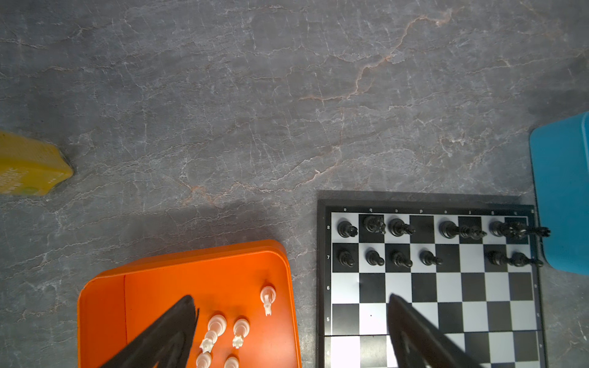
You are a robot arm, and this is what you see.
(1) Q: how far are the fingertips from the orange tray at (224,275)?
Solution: Approximately 17.0 cm.
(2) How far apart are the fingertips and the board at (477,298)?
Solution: Approximately 28.0 cm.
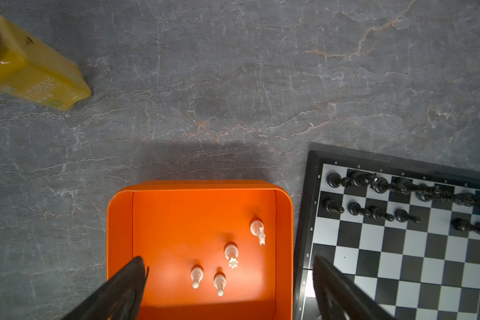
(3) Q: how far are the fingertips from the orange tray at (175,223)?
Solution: Approximately 15.4 cm.
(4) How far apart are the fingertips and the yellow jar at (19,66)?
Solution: Approximately 21.4 cm.
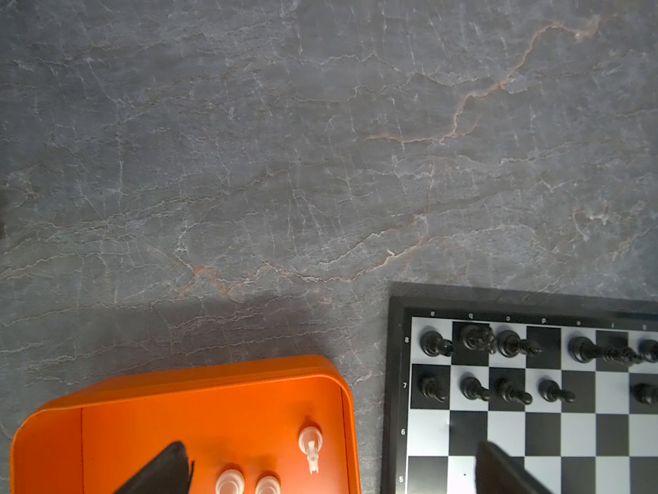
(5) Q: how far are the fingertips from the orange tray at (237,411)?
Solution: Approximately 15.6 cm.
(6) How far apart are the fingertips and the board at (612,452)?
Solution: Approximately 28.8 cm.
